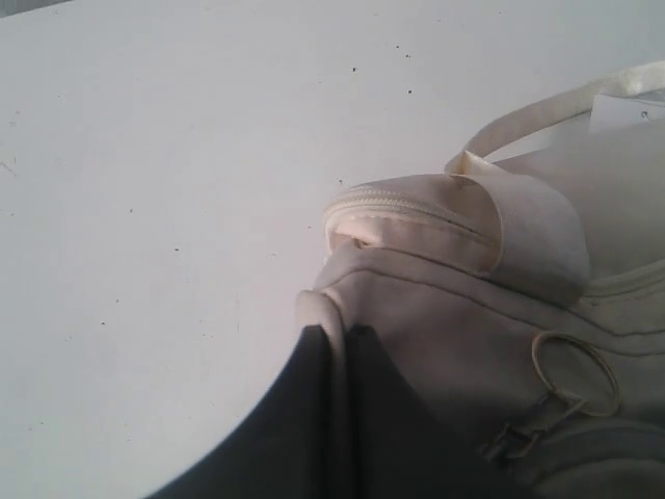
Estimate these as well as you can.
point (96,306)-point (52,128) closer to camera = point (96,306)
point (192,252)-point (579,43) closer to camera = point (192,252)
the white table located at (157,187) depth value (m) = 0.361
